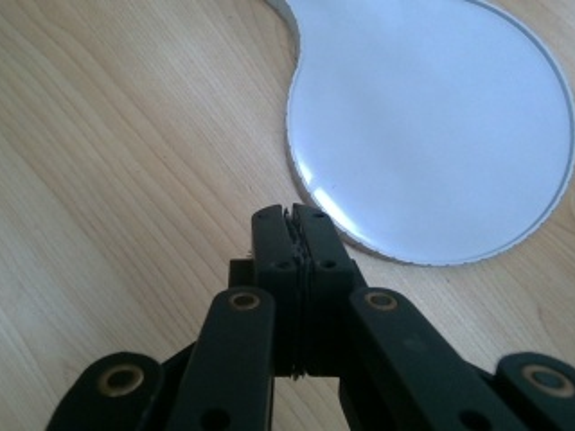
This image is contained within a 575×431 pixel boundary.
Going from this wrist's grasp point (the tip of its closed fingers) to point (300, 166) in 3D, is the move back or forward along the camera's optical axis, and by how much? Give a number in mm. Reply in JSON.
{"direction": "forward", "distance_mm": 115}

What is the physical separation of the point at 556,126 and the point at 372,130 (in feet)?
0.352

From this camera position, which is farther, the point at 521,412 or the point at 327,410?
the point at 327,410

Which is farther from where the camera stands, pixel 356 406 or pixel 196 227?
pixel 196 227

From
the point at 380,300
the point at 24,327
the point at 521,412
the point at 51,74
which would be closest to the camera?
the point at 521,412

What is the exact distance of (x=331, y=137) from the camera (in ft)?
0.763

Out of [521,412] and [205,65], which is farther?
[205,65]

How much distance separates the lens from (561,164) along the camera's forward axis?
240 millimetres

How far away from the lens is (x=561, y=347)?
23.7 cm

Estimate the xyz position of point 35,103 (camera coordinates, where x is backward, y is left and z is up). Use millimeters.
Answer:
(-234, 161, 72)

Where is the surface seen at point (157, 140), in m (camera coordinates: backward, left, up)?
(-0.237, 0.081, 0.046)

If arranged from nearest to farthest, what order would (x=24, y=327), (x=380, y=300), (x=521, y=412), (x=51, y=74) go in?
(x=521, y=412) < (x=380, y=300) < (x=24, y=327) < (x=51, y=74)

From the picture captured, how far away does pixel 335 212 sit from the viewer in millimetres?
226

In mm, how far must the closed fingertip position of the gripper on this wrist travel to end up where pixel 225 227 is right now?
126

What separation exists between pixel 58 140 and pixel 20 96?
0.040 metres

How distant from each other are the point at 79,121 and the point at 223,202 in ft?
0.346

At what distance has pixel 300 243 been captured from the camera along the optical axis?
0.330 ft

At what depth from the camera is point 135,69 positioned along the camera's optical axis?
0.793ft

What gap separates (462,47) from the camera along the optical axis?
0.809 ft

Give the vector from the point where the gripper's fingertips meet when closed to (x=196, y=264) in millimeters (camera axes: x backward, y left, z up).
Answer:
(-116, 53, -21)

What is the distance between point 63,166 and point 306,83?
15.8cm

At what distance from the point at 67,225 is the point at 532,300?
28.1 cm

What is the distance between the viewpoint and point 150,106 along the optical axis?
239mm

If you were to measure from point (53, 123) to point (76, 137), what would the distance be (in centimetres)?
1.8

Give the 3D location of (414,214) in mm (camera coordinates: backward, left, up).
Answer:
(-230, -72, 1)

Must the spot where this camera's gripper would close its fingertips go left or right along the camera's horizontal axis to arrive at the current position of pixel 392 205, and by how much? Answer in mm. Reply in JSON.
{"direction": "right", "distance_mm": 61}

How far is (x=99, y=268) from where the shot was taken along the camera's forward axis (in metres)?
0.224
